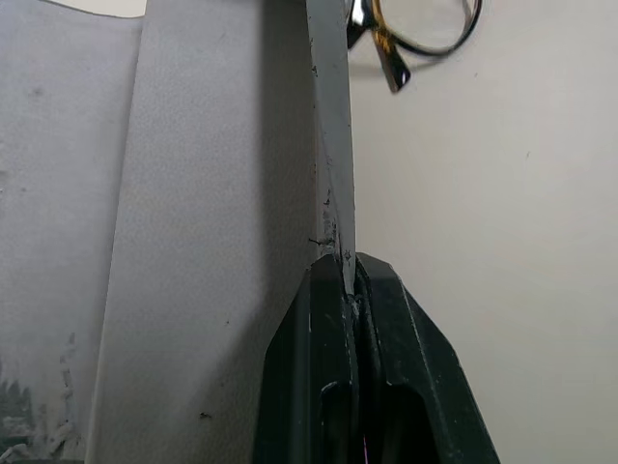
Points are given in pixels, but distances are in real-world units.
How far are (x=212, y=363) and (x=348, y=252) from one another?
0.042 meters

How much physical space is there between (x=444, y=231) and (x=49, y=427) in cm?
11.5

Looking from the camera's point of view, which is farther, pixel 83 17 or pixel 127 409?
pixel 83 17

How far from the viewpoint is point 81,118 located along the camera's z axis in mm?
124

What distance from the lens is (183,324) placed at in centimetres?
9.4

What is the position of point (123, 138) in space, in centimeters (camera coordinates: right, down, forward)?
(-6.0, -3.0, 12.2)

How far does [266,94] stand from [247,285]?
0.063m

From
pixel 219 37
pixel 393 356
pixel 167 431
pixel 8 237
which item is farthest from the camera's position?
pixel 219 37

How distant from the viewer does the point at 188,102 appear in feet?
0.394

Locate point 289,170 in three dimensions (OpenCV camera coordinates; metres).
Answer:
(-0.006, -0.019, 0.114)

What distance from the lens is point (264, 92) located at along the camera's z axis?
12.3 cm

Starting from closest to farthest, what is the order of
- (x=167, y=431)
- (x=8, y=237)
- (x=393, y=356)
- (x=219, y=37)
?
(x=393, y=356) < (x=167, y=431) < (x=8, y=237) < (x=219, y=37)

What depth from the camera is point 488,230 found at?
0.115 meters

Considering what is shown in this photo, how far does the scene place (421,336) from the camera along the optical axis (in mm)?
65

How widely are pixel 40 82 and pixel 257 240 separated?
0.095m

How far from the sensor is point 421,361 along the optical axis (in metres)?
0.061

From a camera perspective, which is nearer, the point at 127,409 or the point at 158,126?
the point at 127,409

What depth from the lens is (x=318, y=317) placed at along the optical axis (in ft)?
0.221

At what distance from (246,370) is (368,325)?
0.037m

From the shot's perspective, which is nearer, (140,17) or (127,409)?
(127,409)

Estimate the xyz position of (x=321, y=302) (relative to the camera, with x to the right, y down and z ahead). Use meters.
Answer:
(0.002, 0.013, 0.071)

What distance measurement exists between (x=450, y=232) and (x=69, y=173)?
0.385ft

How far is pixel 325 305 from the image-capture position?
70 mm
